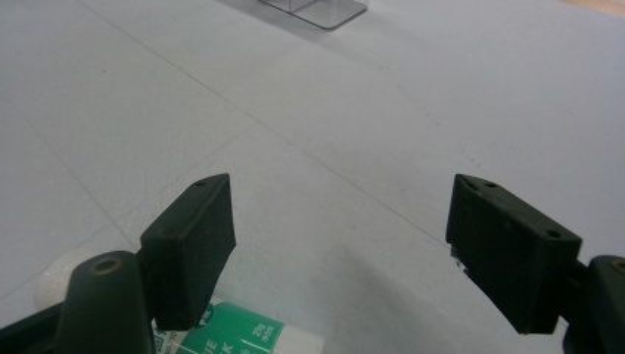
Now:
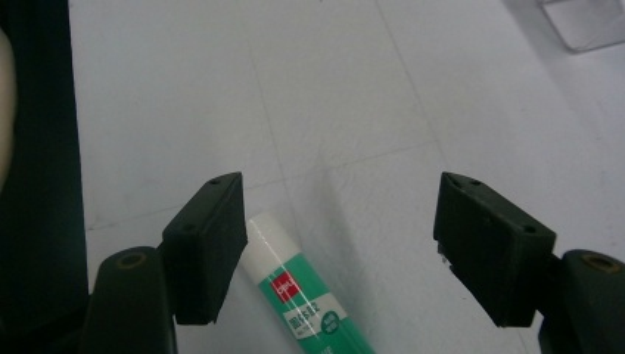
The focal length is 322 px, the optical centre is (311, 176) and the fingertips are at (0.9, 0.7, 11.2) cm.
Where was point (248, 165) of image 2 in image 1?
[64, 228]
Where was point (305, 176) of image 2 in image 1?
[138, 207]
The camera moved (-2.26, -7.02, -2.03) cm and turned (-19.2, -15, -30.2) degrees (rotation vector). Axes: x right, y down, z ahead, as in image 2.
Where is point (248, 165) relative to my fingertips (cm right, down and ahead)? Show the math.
Match in image 1: (64, 228)
Lens distortion: small
With the camera's turn undone = (64, 228) rotated by (19.2, 15, 30.2) degrees = (198, 23)
Disparity in y = 23 - 165 = -142 px
Pixels from centre = 23 - 176 = -153 px
Depth = (focal length * move down - pixels from centre * move ahead) / disparity = (322 * (-7.02) - (-153) * (-2.03)) / (-142) = (-2260.44 - 310.59) / (-142) = -2571.03 / (-142) = 18.1 cm
Right of the camera = (x - centre x) * depth / focal length = (248 - 311) * 18.1 / 322 = -3.5 cm
Down from the camera = (y - centre y) * depth / focal length = (165 - 176) * 18.1 / 322 = -0.6 cm
From the fingertips = (right, down, depth) - fingertips = (-3.5, -0.6, 18.1) - (0.9, 0.7, 11.2) = (-4.4, -1.3, 6.9) cm
Between the fingers? no
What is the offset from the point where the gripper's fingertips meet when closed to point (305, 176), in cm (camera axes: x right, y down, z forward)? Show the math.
Match in image 1: (138, 207)
Lens distortion: small
With the camera's turn undone = (138, 207) rotated by (19.2, 15, 30.2) degrees = (260, 36)
Disparity in y = 36 - 176 = -140 px
Pixels from centre = 36 - 176 = -140 px
Depth = (focal length * move down - pixels from centre * move ahead) / disparity = (322 * (-7.02) - (-140) * (-2.03)) / (-140) = (-2260.44 - 284.2) / (-140) = -2544.64 / (-140) = 18.2 cm
Right of the camera = (x - centre x) * depth / focal length = (305 - 311) * 18.2 / 322 = -0.3 cm
Down from the camera = (y - centre y) * depth / focal length = (176 - 176) * 18.2 / 322 = 0.0 cm
From the fingertips = (right, down, depth) - fingertips = (-0.3, 0.0, 18.2) - (0.9, 0.7, 11.2) = (-1.2, -0.7, 7.0) cm
Between the fingers? no
